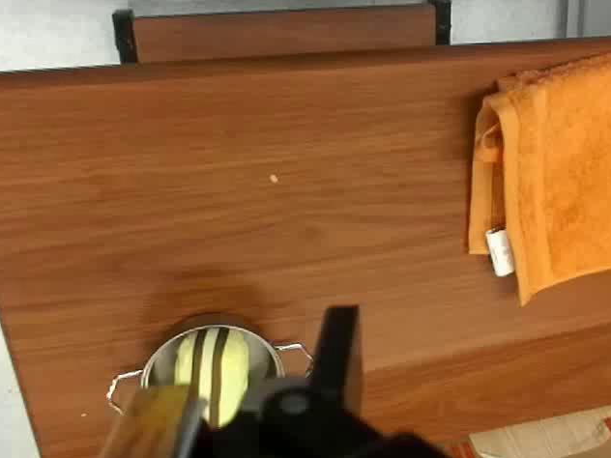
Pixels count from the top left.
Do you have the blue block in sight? No.
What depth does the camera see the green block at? The camera can't see the green block from here.
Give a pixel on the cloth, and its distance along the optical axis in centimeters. column 609, row 166, 56.2 cm
